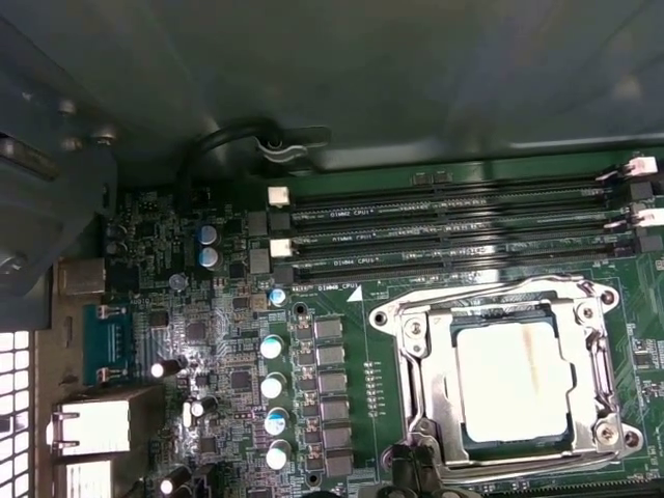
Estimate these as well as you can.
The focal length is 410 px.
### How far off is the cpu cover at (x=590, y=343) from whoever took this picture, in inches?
about 6.3 in

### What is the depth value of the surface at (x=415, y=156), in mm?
about 173 mm

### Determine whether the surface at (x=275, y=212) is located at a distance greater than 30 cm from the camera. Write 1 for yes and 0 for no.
0

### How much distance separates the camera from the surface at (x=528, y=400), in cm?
about 15.7 cm

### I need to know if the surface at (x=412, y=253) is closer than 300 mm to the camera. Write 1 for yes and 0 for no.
1

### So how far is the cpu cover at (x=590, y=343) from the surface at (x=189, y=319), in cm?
about 16.1 cm

